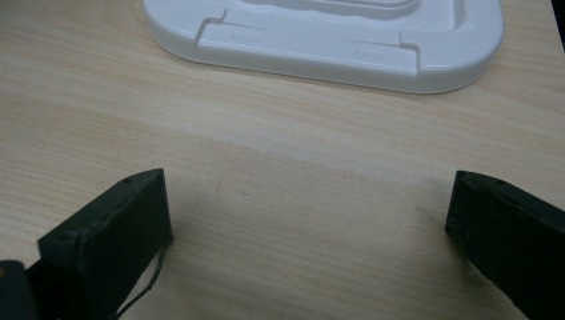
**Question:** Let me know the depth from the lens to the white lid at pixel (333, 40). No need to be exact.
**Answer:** Seen from the camera, the white lid at pixel (333, 40) lies at a depth of 13 centimeters.

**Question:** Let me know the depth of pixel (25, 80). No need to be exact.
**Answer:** Seen from the camera, pixel (25, 80) lies at a depth of 13 centimeters.

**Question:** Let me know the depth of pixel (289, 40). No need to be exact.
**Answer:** Seen from the camera, pixel (289, 40) lies at a depth of 13 centimeters.

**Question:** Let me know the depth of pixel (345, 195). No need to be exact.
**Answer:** Seen from the camera, pixel (345, 195) lies at a depth of 10 centimeters.

